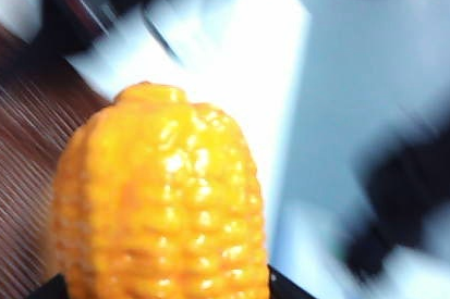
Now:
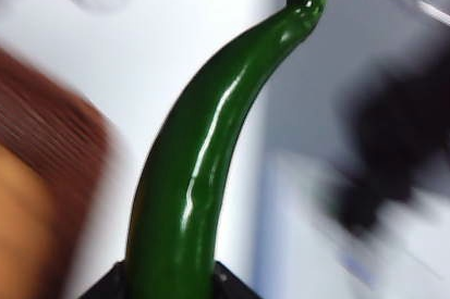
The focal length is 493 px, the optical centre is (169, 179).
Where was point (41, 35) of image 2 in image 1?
[108, 70]
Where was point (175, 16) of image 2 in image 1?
[218, 74]
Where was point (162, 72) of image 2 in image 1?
hidden
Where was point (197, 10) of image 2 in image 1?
[237, 73]
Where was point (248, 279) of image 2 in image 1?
out of view
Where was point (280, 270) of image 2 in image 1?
out of view
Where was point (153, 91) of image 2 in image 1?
hidden
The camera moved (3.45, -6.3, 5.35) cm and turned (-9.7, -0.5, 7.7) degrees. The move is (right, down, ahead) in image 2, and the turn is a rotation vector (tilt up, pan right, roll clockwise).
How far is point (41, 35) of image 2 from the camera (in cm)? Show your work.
In image 1: (108, 70)
Lens distortion: small
Without the rotation = (108, 70) rotated by (9.7, 0.5, -7.7) degrees = (89, -12)
Parallax in x = 89 − 41 = 48 px
Pixels from centre = 89 − 169 = -80 px
Depth = (focal length × move right − pixels from centre × move ahead) / parallax = (493 × 3.45 − (-80) × 5.35) / 48 = (1700.85 − (-428)) / 48 = 2128.85 / 48 = 44.4 cm
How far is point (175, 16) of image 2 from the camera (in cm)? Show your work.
In image 1: (218, 74)
Lens distortion: small
Without the rotation = (218, 74) rotated by (9.7, 0.5, -7.7) degrees = (204, -24)
Parallax in y = -24 − 16 = -40 px
Pixels from centre = -24 − 179 = -203 px
Depth = (focal length × move down − pixels from centre × move ahead) / parallax = (493 × (-6.3) − (-203) × 5.35) / (-40) = (-3105.9 − (-1086.05)) / (-40) = -2019.85 / (-40) = 50.5 cm
